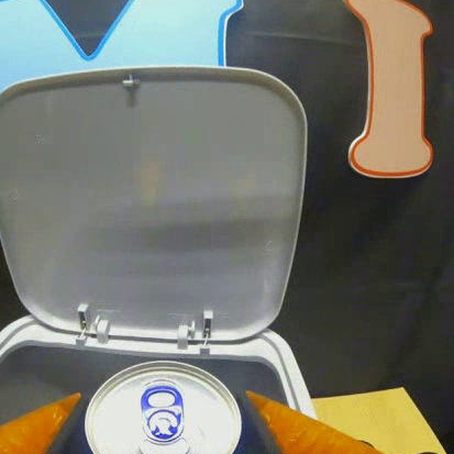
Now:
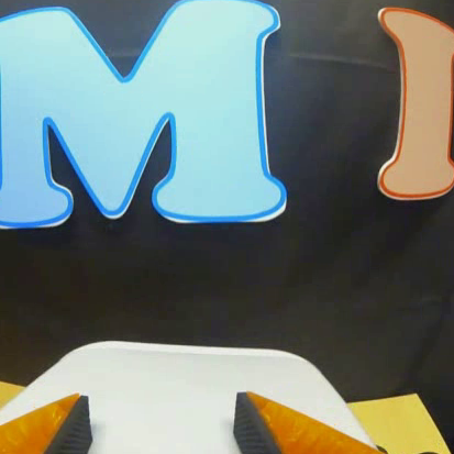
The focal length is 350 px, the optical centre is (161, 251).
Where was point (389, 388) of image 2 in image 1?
[374, 381]
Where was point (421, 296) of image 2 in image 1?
[402, 281]
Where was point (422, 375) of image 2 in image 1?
[408, 367]
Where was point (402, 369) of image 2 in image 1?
[386, 361]
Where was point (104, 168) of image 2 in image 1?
hidden
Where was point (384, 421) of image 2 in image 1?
[370, 416]
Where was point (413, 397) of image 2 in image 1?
[400, 391]
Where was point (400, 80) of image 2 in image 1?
[366, 57]
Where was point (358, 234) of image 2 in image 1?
[331, 214]
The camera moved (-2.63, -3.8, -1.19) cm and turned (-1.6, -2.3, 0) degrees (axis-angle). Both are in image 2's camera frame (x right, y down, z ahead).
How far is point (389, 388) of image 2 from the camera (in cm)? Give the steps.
Same point in image 1: (374, 381)
Lens distortion: too large to triangulate
Depth: about 48.1 cm
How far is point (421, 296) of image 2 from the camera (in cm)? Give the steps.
Same point in image 1: (402, 281)
Lens distortion: too large to triangulate
Depth: about 41.2 cm
